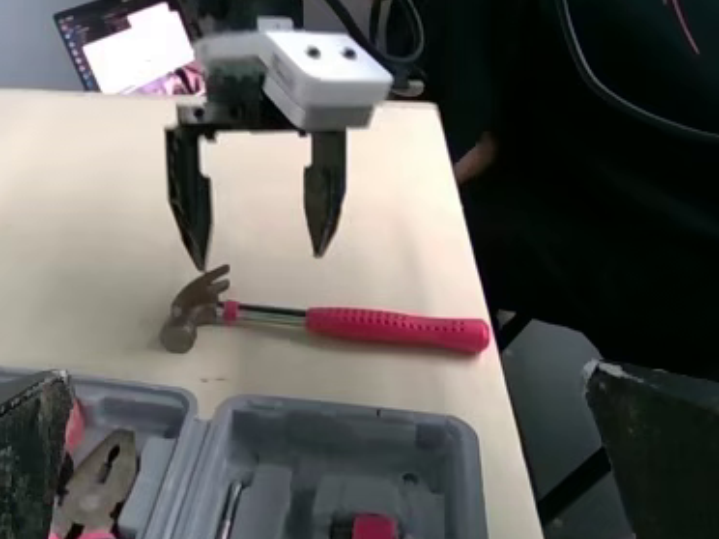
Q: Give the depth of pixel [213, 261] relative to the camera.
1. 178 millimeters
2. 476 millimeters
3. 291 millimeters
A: 2
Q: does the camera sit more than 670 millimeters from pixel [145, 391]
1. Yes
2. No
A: 2
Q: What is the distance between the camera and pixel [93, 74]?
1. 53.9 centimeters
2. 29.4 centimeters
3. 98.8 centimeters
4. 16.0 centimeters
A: 3
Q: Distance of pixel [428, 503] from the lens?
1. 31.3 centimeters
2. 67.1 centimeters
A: 1
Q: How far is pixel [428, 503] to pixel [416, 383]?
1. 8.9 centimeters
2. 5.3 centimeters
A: 1
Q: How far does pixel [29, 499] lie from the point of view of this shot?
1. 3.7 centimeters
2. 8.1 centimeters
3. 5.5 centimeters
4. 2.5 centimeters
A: 2
